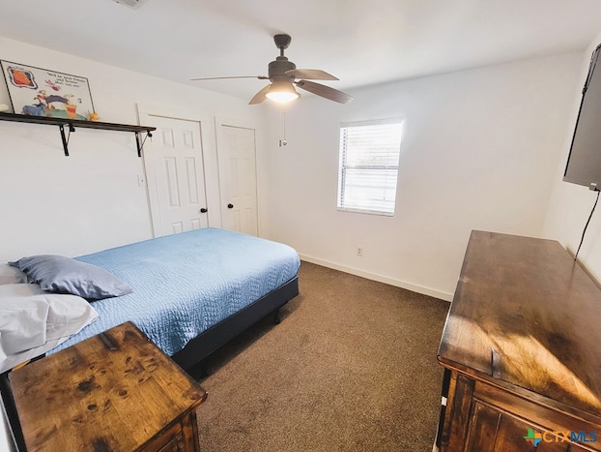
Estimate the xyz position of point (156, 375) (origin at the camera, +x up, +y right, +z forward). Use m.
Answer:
(-0.53, -0.51, 0.91)

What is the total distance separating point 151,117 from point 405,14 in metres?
2.53

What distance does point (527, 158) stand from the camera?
226 cm

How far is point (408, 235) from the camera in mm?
3005

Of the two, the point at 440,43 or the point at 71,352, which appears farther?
the point at 440,43

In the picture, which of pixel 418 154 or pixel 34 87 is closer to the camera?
pixel 34 87

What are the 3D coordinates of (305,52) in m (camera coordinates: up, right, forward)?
(1.39, 0.04, 2.07)

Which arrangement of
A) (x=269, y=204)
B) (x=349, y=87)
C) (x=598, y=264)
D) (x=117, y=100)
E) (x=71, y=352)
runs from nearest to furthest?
(x=71, y=352) < (x=598, y=264) < (x=117, y=100) < (x=349, y=87) < (x=269, y=204)

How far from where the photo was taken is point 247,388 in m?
1.76

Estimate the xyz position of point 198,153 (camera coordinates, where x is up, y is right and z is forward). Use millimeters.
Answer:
(904, -1270, 3224)

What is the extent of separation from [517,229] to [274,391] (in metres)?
2.56

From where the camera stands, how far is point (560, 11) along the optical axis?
4.87 ft

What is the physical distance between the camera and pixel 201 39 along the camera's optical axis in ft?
6.21

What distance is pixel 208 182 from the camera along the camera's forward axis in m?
3.37

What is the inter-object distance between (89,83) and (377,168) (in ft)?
9.81

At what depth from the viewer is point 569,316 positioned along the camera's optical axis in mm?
970

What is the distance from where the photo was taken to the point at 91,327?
128 centimetres

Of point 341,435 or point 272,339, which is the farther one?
point 272,339

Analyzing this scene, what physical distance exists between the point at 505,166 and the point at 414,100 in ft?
3.61

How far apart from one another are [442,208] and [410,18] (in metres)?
1.80

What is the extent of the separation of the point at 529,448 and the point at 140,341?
138 centimetres

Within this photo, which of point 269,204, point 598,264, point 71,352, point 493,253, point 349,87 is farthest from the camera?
point 269,204

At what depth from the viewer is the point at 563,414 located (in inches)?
25.3
